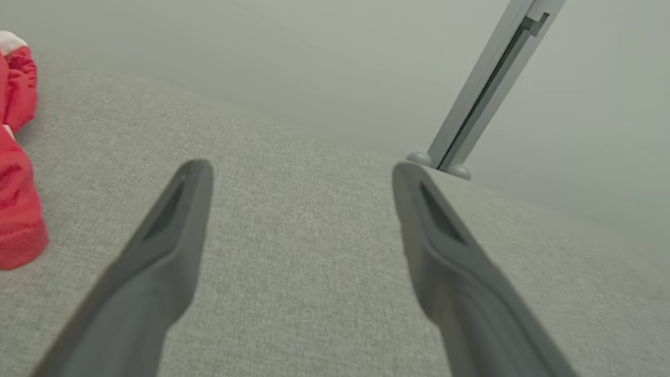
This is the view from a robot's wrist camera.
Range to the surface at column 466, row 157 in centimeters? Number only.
78.2
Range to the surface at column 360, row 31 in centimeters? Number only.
67.1
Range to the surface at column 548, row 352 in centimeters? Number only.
6.7
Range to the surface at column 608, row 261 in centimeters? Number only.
42.5
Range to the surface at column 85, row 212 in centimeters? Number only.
25.6
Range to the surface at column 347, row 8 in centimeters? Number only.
65.4
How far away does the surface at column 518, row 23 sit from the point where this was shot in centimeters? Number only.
66.6
